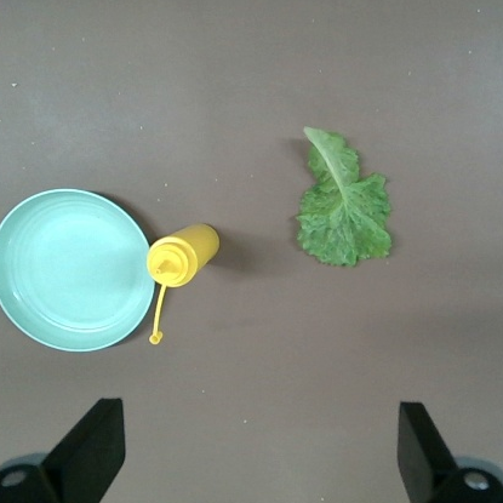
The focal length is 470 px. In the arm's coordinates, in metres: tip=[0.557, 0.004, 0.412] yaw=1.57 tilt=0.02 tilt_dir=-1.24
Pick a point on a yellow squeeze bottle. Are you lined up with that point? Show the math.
Yellow squeeze bottle: at (182, 256)
Where the gripper would land: (291, 249)
Error right in the picture ≈ -0.094 m
Error up in the picture ≈ 0.016 m
Picture right, in the arm's axes = (cos(yaw), sin(yaw)) = (cos(1.57), sin(1.57)) = (0.001, 1.000)
Picture up, in the arm's axes = (-sin(yaw), cos(yaw)) = (-1.000, 0.001)
Move = error right × picture right + error up × picture up = -0.094 × (0.001, 1.000) + 0.016 × (-1.000, 0.001) = (-0.016, -0.094) m
New position = tip + move = (0.557, 0.004) + (-0.016, -0.094) = (0.541, -0.090) m
Length of the move = √((-0.016)² + (-0.094)²) = 0.095 m
Lined up (within 0.02 m)? 0.095 ≥ 0.02, so no
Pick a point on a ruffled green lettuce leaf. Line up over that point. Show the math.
Ruffled green lettuce leaf: at (344, 204)
Where the gripper would land: (291, 249)
Error right in the picture ≈ 0.063 m
Error up in the picture ≈ 0.056 m
Picture right, in the arm's axes = (cos(yaw), sin(yaw)) = (cos(1.57), sin(1.57)) = (0.001, 1.000)
Picture up, in the arm's axes = (-sin(yaw), cos(yaw)) = (-1.000, 0.001)
Move = error right × picture right + error up × picture up = 0.063 × (0.001, 1.000) + 0.056 × (-1.000, 0.001) = (-0.056, 0.063) m
New position = tip + move = (0.557, 0.004) + (-0.056, 0.063) = (0.501, 0.067) m
Length of the move = √((-0.056)² + 0.063²) = 0.084 m
Lined up already (within 0.02 m)? 0.084 ≥ 0.02, so no
